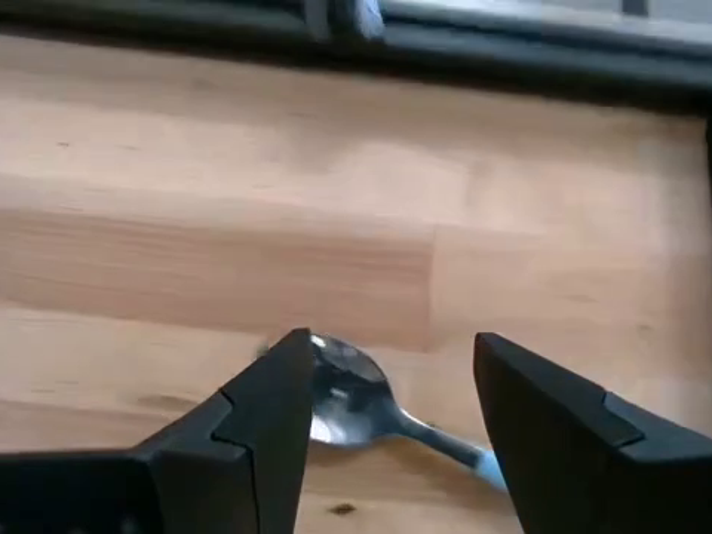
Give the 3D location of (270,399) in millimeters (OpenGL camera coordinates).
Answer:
(-12, -19, -70)

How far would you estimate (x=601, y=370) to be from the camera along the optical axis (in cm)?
15.0

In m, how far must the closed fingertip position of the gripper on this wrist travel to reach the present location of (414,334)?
0.042

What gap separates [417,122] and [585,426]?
5.07 inches

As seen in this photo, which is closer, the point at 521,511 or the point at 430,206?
the point at 521,511

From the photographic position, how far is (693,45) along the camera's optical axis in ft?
0.535

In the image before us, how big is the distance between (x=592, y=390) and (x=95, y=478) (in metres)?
0.070

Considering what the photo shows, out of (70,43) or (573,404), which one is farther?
(70,43)

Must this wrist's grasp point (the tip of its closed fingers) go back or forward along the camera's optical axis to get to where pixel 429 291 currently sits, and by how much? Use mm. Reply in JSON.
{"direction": "forward", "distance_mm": 46}

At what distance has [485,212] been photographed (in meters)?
0.162

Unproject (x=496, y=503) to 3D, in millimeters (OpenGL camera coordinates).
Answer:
(41, -69, -139)

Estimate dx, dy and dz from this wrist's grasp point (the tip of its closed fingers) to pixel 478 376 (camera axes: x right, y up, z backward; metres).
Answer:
(0.014, -0.005, 0.007)

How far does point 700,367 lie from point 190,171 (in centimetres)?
17.9

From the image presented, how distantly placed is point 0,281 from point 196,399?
0.073 metres

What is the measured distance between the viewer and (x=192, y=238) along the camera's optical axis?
0.512ft

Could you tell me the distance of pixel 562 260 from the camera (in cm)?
15.9

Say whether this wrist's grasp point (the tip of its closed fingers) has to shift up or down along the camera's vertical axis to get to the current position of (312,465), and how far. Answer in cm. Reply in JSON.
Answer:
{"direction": "down", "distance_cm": 3.9}

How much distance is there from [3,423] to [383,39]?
0.165 metres

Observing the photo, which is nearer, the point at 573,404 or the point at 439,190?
the point at 573,404

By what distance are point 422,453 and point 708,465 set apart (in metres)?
0.103

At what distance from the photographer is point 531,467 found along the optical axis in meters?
0.079

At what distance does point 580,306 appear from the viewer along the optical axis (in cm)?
15.5

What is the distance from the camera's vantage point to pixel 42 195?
15.8cm

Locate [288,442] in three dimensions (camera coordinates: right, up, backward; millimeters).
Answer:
(-11, -28, -77)

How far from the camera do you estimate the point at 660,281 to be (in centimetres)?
15.8

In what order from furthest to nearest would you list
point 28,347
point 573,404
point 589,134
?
point 589,134, point 28,347, point 573,404

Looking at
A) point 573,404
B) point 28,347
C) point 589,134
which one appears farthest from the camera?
point 589,134
